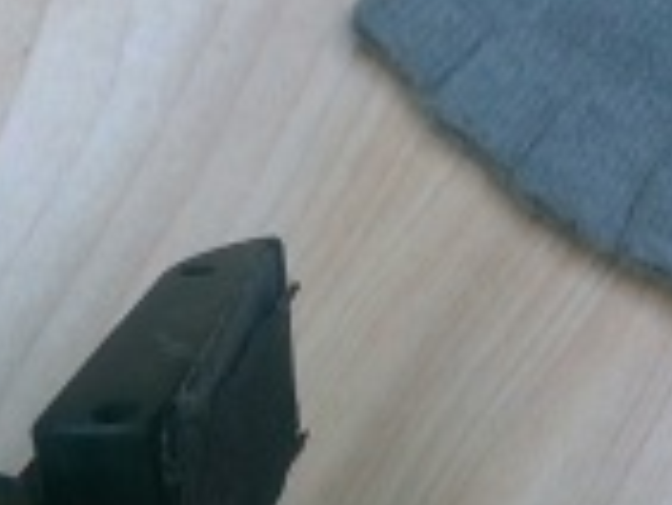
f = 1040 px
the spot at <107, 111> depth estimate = 0.211 meters
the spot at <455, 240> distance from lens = 0.203 meters
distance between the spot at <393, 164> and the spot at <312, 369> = 0.044 meters
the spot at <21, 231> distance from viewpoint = 0.204 meters
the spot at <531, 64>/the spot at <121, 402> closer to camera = the spot at <121, 402>
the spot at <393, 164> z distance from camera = 0.207 meters
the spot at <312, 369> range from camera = 0.196 meters
